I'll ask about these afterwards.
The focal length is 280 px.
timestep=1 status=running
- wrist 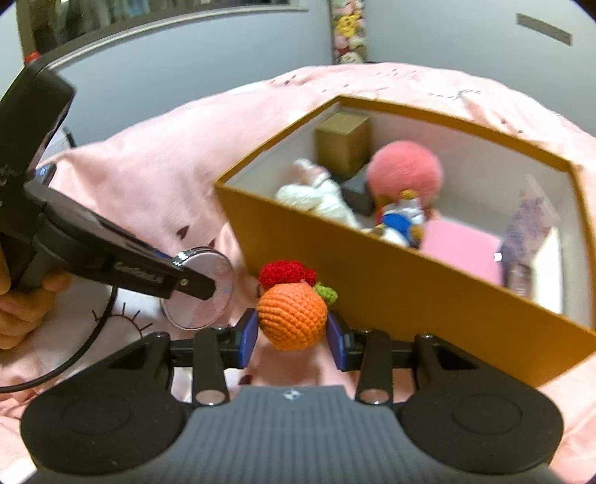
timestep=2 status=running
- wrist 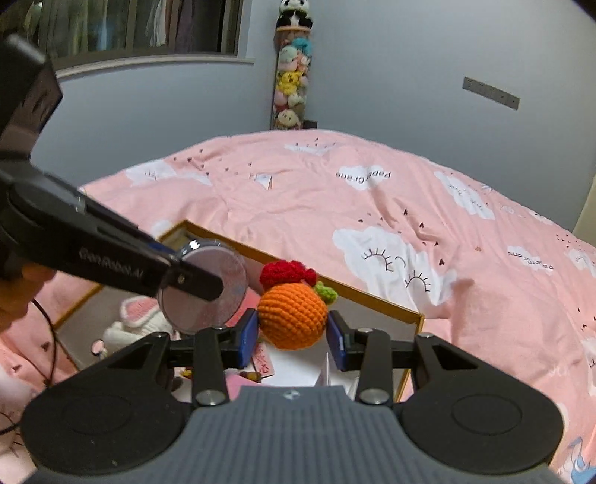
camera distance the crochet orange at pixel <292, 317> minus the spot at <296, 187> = -48 centimeters.
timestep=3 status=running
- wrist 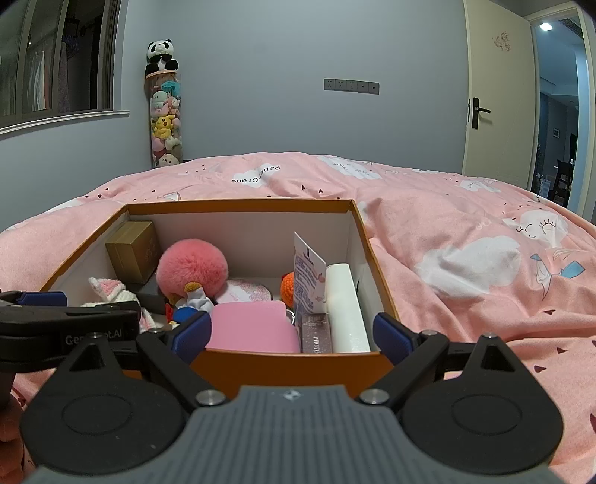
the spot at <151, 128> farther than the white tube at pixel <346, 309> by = 158 centimeters.
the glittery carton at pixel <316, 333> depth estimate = 22 centimeters.
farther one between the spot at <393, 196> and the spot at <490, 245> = The spot at <393, 196>.
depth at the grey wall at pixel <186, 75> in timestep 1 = 107 centimeters.
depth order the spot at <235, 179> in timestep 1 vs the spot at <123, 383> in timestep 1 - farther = The spot at <235, 179> in timestep 1.
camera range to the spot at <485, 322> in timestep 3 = 22 centimeters.
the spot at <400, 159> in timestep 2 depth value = 74 centimeters.
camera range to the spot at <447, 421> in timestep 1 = 4 centimeters.
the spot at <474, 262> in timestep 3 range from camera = 27 centimeters.
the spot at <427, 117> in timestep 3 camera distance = 170 centimeters.
